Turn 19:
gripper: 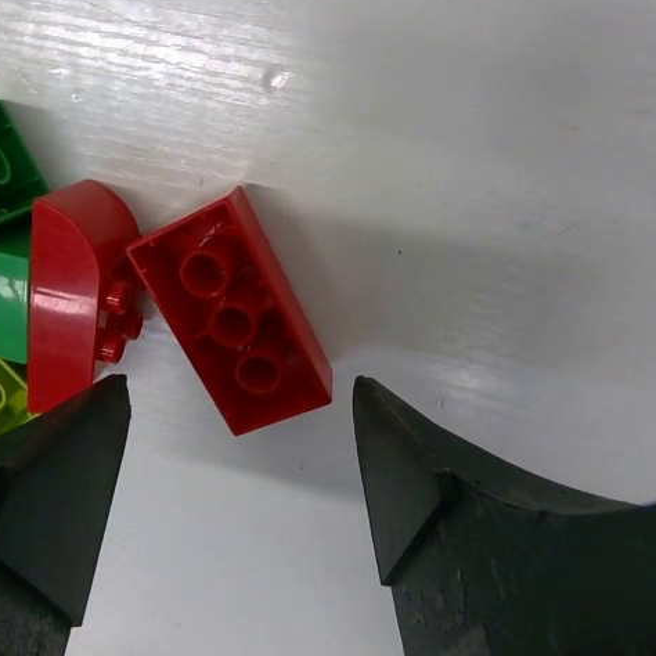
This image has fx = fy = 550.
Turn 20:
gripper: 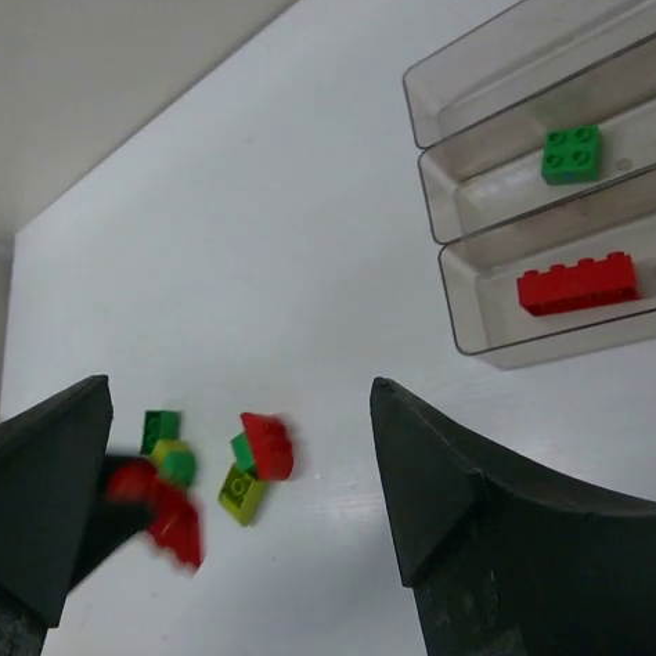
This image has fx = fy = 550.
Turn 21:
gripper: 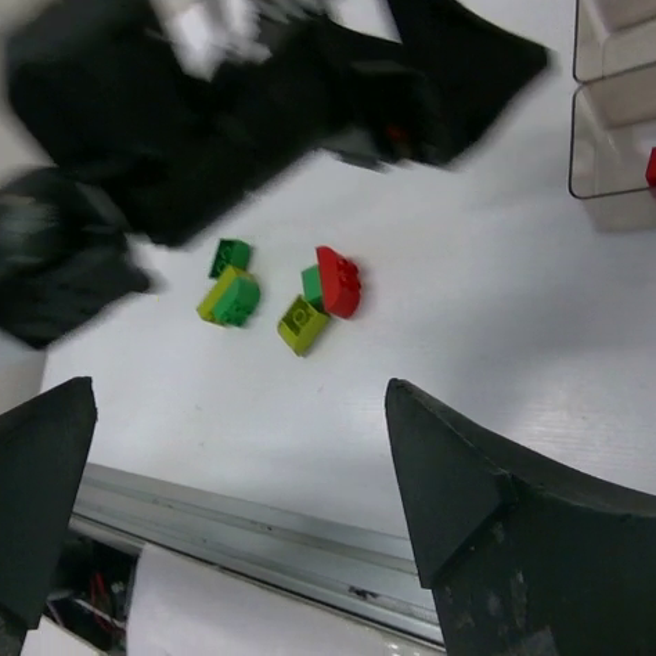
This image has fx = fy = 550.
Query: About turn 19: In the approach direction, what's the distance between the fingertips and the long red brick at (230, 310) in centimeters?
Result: Something like 1.5 cm.
